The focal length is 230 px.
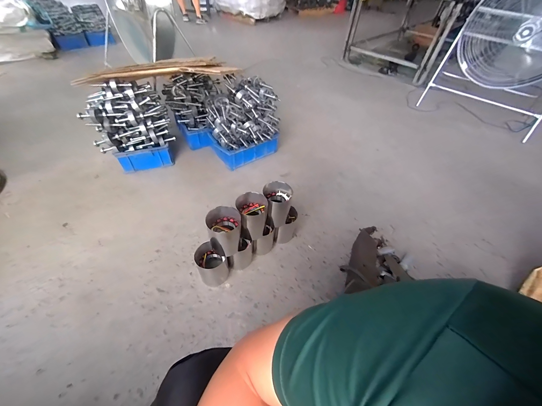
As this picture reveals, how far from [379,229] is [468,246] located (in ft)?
1.44

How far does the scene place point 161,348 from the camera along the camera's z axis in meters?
0.78

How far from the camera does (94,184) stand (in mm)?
1254

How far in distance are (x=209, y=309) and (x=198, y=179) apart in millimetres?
769

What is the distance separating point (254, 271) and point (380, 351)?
875mm

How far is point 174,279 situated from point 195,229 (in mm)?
253

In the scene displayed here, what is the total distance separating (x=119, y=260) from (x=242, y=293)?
552 millimetres

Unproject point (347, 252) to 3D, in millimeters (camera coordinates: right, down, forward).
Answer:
(364, 234, 1086)

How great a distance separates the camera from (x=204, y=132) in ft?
4.83

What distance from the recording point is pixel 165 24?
58.30 inches

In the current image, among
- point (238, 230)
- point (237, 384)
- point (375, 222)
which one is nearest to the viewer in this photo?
point (237, 384)

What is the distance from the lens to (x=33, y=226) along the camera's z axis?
105.3cm

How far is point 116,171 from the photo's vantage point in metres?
1.34

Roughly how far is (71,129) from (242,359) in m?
1.91

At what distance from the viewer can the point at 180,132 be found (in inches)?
63.36

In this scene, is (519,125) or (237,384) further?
(519,125)

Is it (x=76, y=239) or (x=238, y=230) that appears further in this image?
(x=76, y=239)

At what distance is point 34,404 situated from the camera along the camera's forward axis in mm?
675

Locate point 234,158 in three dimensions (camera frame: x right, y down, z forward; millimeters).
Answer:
(-224, -269, 1384)

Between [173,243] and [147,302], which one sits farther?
[173,243]

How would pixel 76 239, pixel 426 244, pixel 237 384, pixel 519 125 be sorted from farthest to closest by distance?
pixel 519 125 > pixel 426 244 > pixel 76 239 > pixel 237 384

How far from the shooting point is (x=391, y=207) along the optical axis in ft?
4.39

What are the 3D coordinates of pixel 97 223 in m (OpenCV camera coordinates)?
(-0.831, 0.100, 1.091)
